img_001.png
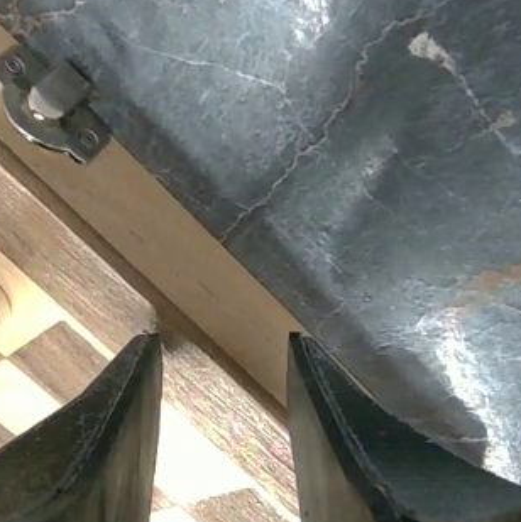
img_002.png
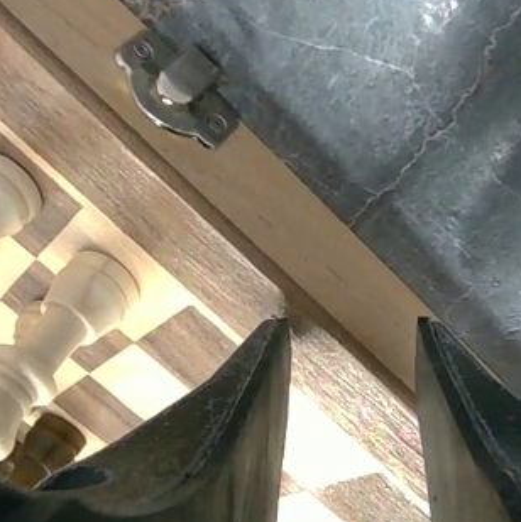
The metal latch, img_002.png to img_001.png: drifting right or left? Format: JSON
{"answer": "left"}
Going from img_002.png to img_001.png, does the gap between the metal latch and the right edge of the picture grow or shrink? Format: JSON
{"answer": "grow"}
